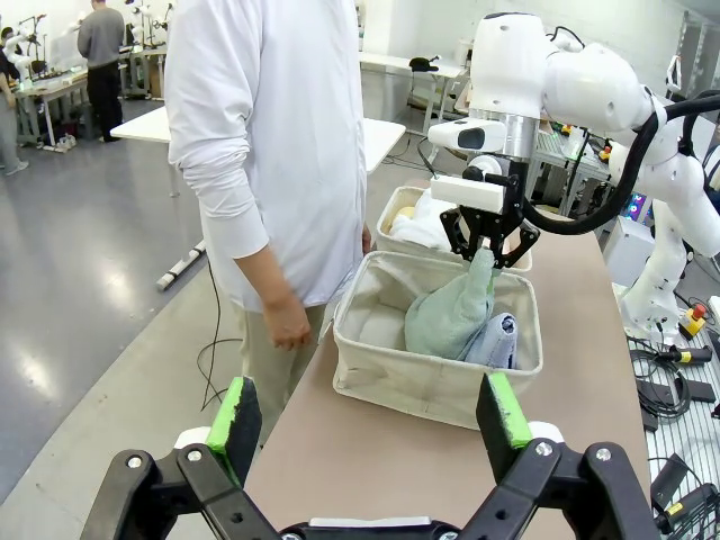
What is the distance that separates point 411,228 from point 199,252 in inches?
68.62

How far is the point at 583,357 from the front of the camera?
27.05 inches

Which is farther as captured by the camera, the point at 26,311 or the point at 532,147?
the point at 26,311

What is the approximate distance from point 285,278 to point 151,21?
504.9 centimetres

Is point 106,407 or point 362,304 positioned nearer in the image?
point 362,304

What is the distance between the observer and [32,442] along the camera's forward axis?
3.805ft

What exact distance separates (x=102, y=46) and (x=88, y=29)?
227mm

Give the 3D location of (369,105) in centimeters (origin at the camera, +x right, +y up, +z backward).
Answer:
(10.6, 168.1, -380.8)

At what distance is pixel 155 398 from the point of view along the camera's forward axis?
143.2cm

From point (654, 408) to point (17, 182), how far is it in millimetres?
4549

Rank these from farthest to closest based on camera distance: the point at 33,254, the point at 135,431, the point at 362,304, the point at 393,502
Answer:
1. the point at 33,254
2. the point at 135,431
3. the point at 362,304
4. the point at 393,502

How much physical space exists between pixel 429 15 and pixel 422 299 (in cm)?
437.4

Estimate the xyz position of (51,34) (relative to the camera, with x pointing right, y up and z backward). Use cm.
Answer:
(-348.2, 272.2, -304.2)

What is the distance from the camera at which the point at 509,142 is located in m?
0.410

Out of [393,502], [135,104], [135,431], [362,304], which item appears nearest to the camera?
[393,502]

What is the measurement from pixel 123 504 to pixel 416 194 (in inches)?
32.69

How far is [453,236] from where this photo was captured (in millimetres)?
514

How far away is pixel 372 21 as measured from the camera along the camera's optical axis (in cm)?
325.5

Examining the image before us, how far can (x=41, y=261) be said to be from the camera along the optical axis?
2005 mm

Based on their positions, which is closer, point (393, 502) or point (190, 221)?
point (393, 502)

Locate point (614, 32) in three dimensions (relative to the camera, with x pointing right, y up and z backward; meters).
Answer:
(2.771, 2.630, -3.223)

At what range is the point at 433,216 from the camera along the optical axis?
0.729m

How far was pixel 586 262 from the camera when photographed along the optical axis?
94.3 cm
